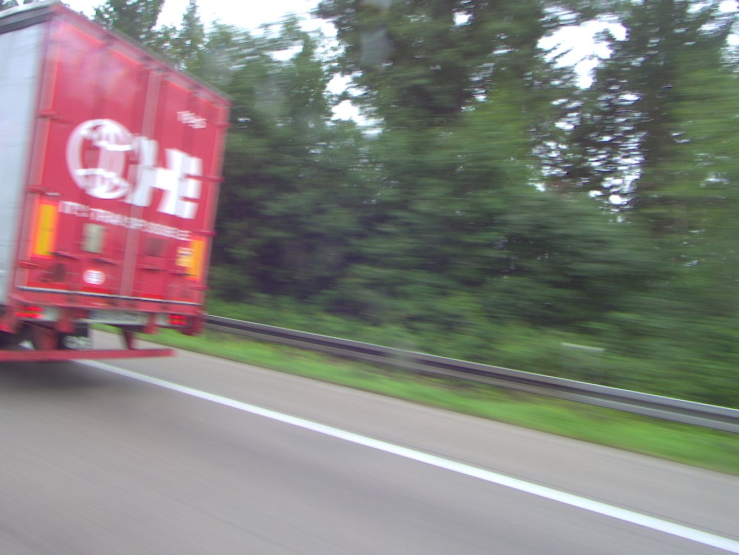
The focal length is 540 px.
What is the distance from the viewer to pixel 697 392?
1089 cm

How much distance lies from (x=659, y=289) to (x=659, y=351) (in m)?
3.31

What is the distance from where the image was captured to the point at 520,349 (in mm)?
12416

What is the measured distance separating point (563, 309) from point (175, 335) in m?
11.2

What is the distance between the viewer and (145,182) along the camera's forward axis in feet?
17.9

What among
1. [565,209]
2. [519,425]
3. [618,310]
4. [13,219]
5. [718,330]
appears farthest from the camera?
[618,310]

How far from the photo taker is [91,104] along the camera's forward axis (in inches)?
192

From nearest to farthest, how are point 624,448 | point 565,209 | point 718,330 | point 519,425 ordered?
point 624,448 < point 519,425 < point 718,330 < point 565,209

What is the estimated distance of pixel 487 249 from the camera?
1463 centimetres

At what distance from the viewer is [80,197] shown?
487 cm

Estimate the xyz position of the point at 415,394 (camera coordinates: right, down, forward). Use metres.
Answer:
(0.78, 1.93, 9.21)

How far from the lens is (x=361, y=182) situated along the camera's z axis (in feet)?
52.8

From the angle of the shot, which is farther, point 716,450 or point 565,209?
point 565,209

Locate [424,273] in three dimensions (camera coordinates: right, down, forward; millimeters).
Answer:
(1608, -94, 16047)

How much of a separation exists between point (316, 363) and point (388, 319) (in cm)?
369

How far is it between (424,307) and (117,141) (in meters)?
10.8

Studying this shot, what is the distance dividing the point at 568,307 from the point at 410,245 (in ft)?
15.1

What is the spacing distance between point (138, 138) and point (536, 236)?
10868 mm

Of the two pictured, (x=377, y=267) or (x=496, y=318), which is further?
(x=377, y=267)

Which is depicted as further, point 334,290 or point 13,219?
point 334,290

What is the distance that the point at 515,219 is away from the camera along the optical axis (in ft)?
46.6

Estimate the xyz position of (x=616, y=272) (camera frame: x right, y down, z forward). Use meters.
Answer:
(6.39, -0.10, 14.40)

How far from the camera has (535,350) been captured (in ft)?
40.6
